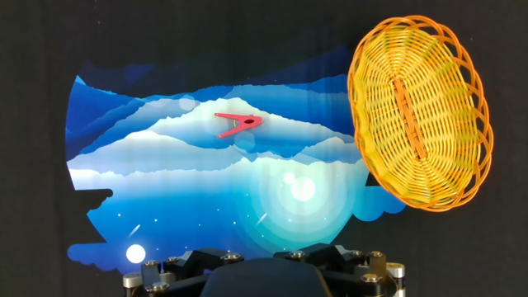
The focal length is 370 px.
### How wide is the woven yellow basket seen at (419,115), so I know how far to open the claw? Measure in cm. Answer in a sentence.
Edge to edge, the woven yellow basket seen at (419,115) spans 14.8 cm.

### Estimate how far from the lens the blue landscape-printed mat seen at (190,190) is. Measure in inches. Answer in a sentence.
From the viewpoint of this photo, the blue landscape-printed mat seen at (190,190) is 17.6 in away.

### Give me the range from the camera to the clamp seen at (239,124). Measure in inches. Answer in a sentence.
The camera sees the clamp seen at (239,124) at a depth of 17.4 in.

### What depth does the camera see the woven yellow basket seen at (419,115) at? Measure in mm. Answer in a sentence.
In camera coordinates, the woven yellow basket seen at (419,115) has a depth of 439 mm.

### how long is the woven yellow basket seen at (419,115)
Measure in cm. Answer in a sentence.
The longest measurement of the woven yellow basket seen at (419,115) is around 21.4 cm.

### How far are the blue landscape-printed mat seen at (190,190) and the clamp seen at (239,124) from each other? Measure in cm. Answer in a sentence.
From the blue landscape-printed mat seen at (190,190) to the clamp seen at (239,124) it is 9.8 cm.

